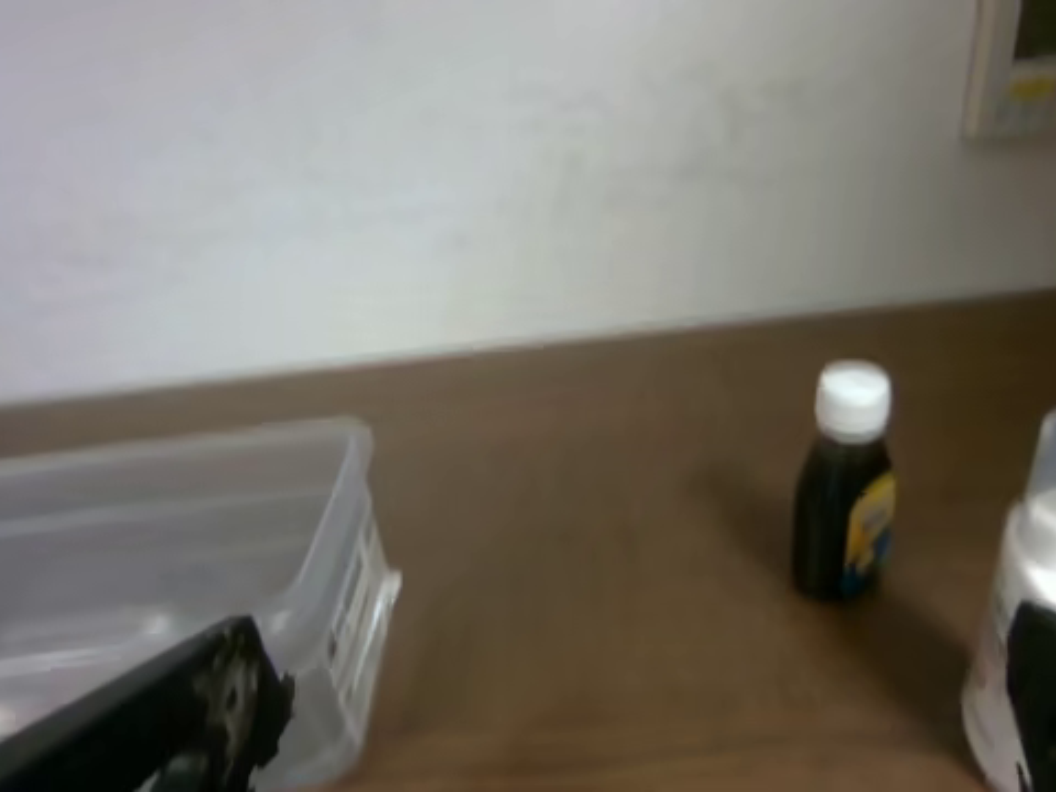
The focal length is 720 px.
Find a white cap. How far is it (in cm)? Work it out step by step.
Pixel: (856, 388)
Opposite edges: (853, 361), (853, 441)
Size in the image = 441 − 361 = 80 px
Actual size ≈ 3.5 cm
Depth = focal length × actual size ÷ size in the image = 720 × 3.5 ÷ 80 = 31.5 cm
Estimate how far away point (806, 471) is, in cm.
32.7
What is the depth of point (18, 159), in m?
0.554
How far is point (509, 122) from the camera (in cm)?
57.4
